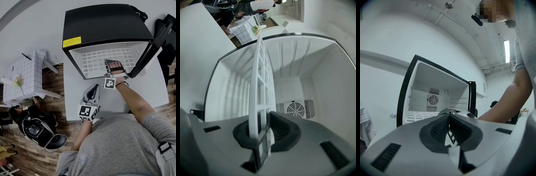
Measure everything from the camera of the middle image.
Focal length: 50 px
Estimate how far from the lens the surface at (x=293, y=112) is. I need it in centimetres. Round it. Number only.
22
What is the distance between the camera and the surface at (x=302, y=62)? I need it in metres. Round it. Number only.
0.17
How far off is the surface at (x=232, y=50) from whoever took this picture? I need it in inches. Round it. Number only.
5
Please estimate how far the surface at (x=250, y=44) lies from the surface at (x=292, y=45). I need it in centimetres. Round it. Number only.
11
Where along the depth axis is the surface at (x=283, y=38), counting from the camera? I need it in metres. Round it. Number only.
0.10
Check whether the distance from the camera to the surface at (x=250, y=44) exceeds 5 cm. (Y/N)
Y.
